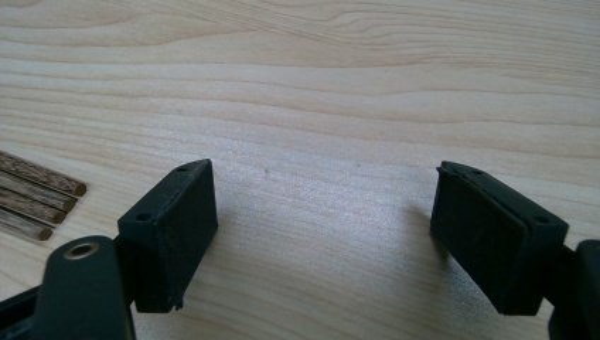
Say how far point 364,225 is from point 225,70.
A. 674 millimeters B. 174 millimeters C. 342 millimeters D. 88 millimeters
D
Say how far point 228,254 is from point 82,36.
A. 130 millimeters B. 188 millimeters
A
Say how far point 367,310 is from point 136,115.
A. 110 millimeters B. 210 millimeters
A
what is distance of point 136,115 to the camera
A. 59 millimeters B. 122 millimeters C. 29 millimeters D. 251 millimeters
B
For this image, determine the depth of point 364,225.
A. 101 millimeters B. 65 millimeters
A
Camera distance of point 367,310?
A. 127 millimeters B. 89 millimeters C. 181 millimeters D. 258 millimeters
B
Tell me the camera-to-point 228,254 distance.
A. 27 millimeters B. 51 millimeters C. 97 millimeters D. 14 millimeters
C
